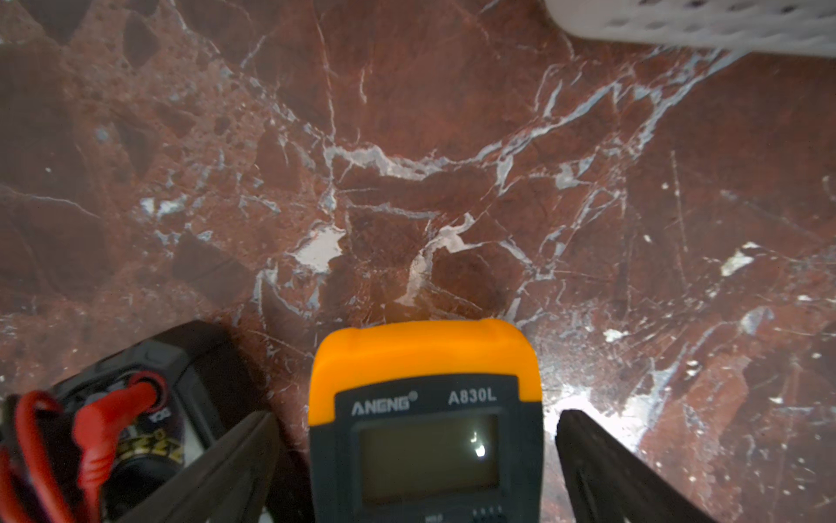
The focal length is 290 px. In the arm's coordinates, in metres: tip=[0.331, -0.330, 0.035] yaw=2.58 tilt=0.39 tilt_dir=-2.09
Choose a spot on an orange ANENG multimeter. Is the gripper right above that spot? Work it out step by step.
Orange ANENG multimeter: at (426, 407)
Where the gripper would land: (416, 425)
Error right in the picture ~ 0.003 m
Error up in the picture ~ 0.012 m
Picture right, in the arm's axes = (cos(yaw), sin(yaw)) = (cos(2.58), sin(2.58)) = (-0.846, 0.533)
Picture up, in the arm's axes = (-sin(yaw), cos(yaw)) = (-0.533, -0.846)
Move = error right * picture right + error up * picture up = 0.003 * (-0.846, 0.533) + 0.012 * (-0.533, -0.846) = (-0.009, -0.009) m
Target = tip + move = (0.331, -0.330) + (-0.009, -0.009) = (0.322, -0.339) m
Length of the move = sqrt((-0.009)**2 + (-0.009)**2) = 0.013 m
Lined up (within 0.02 m)? 0.013 < 0.02, so yes
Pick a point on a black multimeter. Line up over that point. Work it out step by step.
Black multimeter: at (189, 349)
Where the gripper would land: (416, 425)
Error right in the picture ~ -0.074 m
Error up in the picture ~ 0.024 m
Picture right, in the arm's axes = (cos(yaw), sin(yaw)) = (cos(2.58), sin(2.58)) = (-0.846, 0.533)
Picture up, in the arm's axes = (-sin(yaw), cos(yaw)) = (-0.533, -0.846)
Move = error right * picture right + error up * picture up = -0.074 * (-0.846, 0.533) + 0.024 * (-0.533, -0.846) = (0.050, -0.060) m
Target = tip + move = (0.331, -0.330) + (0.050, -0.060) = (0.381, -0.390) m
Length of the move = sqrt(0.050**2 + (-0.060)**2) = 0.078 m
Lined up before moving (within 0.02 m)? 0.078 >= 0.02, so no
